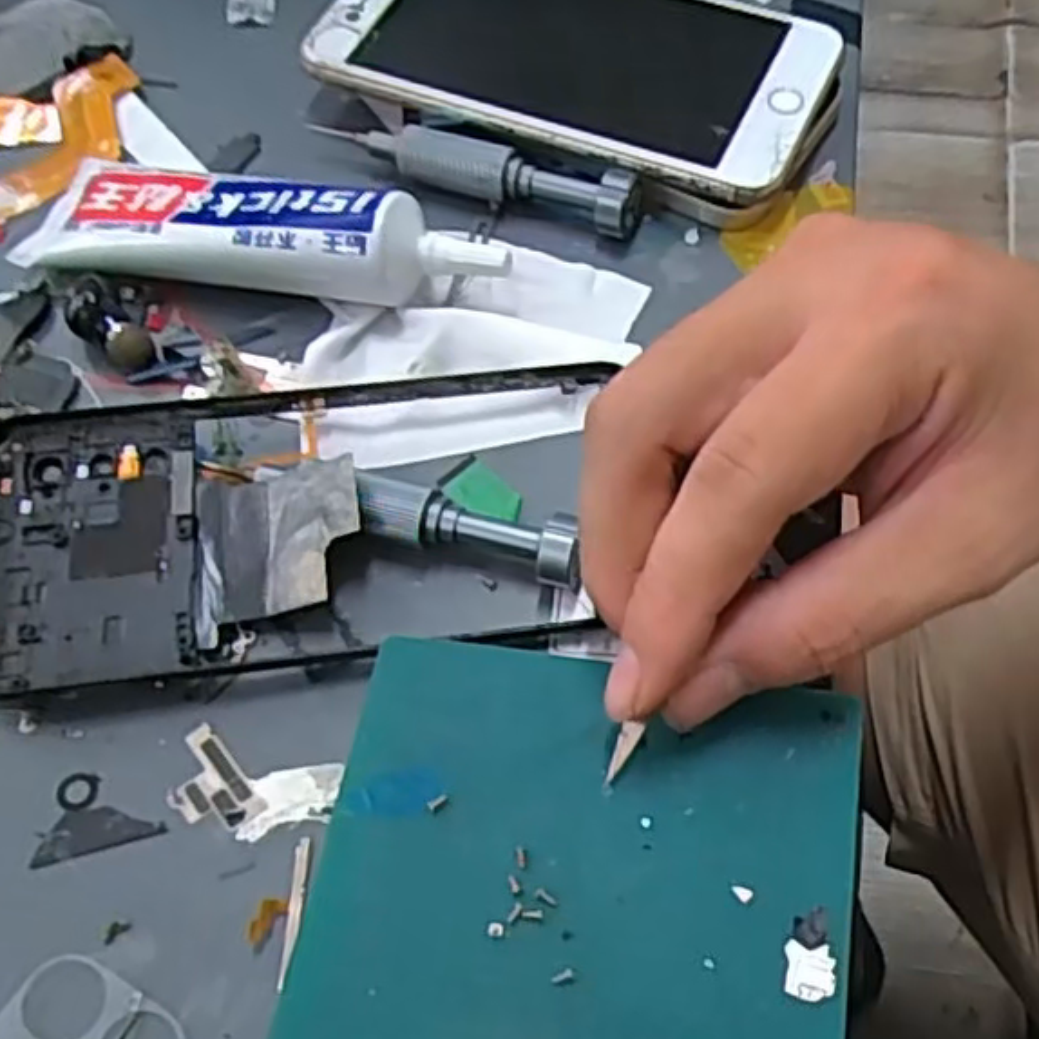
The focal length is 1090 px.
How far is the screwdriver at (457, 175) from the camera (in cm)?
32.7
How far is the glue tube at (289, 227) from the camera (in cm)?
30.8
